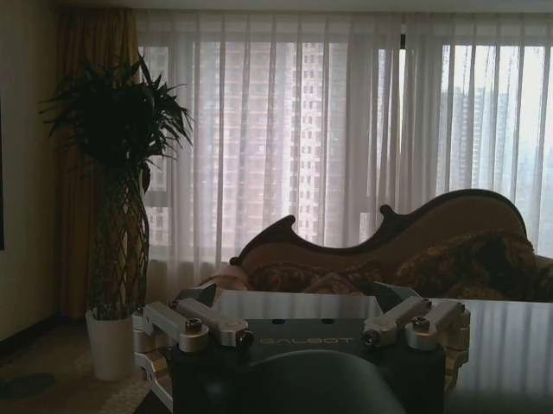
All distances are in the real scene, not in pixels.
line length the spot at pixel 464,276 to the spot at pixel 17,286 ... 8.5 feet.
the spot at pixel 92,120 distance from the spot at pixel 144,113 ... 0.8 feet.
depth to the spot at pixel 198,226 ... 8.4 feet.
